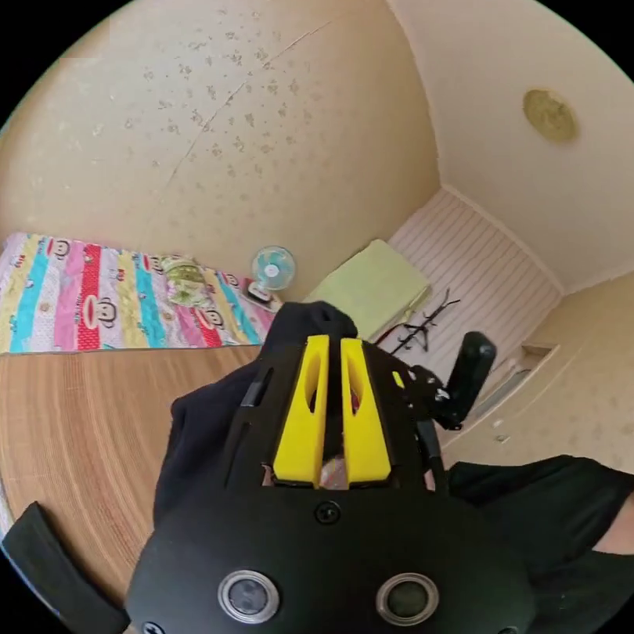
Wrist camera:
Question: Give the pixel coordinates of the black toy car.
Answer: no black toy car in this image

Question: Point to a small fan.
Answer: <271, 268>

